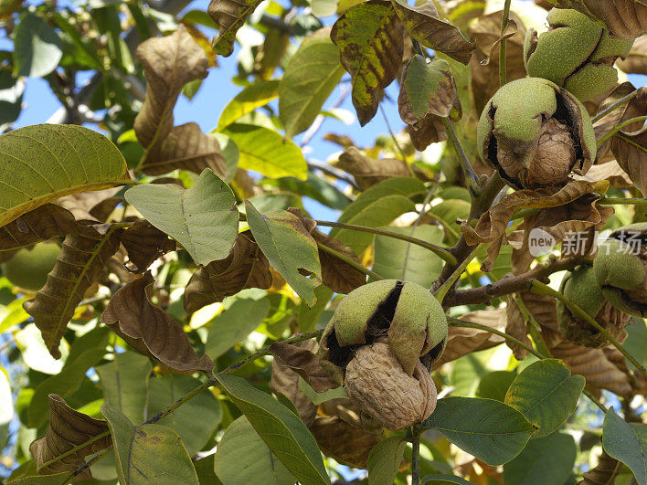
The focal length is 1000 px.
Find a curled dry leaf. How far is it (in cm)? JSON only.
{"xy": [71, 280], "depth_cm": 49.4}
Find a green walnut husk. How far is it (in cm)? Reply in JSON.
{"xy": [386, 321], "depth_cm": 41.1}
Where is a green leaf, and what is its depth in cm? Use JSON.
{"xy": [192, 215], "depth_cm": 41.0}
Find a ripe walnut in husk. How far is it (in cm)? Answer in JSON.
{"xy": [386, 349], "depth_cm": 40.0}
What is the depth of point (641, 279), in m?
0.49
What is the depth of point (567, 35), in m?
0.45
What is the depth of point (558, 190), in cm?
43.7
